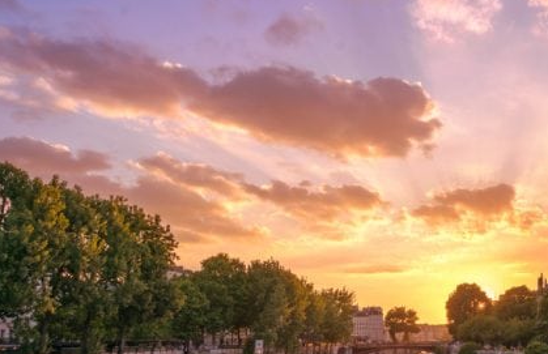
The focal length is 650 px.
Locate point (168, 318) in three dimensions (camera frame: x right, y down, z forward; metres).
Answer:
(-9.07, 13.06, 63.87)

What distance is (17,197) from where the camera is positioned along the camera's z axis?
1929 inches

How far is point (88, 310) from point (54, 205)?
843 centimetres

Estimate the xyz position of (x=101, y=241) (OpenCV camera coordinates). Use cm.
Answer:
(-1264, 505, 5524)

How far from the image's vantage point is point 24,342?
4739cm

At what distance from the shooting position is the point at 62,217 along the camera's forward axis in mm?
48667

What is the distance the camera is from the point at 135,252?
57615 mm

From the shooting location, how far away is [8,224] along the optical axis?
1813 inches

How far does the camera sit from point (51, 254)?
47007mm

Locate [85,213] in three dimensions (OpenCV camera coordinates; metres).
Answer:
(-13.26, 2.81, 53.33)

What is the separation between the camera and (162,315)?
60233mm

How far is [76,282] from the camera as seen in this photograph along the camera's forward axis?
50.1 meters

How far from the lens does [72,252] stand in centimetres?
4919
